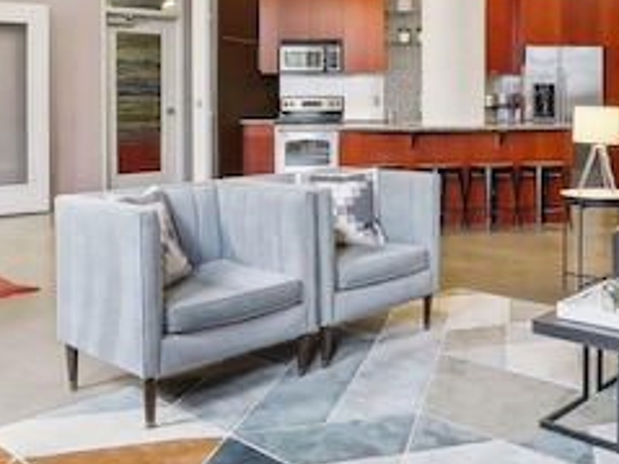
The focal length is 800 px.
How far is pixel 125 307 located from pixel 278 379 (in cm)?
78

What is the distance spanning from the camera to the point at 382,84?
9552 millimetres

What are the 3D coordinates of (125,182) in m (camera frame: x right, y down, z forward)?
(-2.04, -0.62, 9.76)

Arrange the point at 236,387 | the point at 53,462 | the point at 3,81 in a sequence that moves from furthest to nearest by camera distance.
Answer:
the point at 3,81 > the point at 236,387 > the point at 53,462

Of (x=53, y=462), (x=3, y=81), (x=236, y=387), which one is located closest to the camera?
(x=53, y=462)

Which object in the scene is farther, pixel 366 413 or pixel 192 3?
pixel 192 3

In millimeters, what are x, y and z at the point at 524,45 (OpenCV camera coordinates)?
(2450, -2117, 8742)

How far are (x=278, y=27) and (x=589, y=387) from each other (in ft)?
22.4

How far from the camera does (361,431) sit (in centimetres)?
310

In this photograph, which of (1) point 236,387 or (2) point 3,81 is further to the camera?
(2) point 3,81

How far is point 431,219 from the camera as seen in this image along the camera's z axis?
419 centimetres

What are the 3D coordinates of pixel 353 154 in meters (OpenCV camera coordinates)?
(0.42, -0.72, 7.39)

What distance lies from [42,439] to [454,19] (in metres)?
5.29

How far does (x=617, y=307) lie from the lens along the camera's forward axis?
2.72 metres

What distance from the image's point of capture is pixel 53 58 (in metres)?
8.71

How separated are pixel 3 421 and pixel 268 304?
104 centimetres

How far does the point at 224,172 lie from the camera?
365 inches

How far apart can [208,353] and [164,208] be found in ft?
2.32

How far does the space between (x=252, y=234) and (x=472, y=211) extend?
13.2ft

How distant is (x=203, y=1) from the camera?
9224 millimetres

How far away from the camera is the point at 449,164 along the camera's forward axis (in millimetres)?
7287

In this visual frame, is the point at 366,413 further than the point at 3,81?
No

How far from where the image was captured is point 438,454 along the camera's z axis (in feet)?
9.38
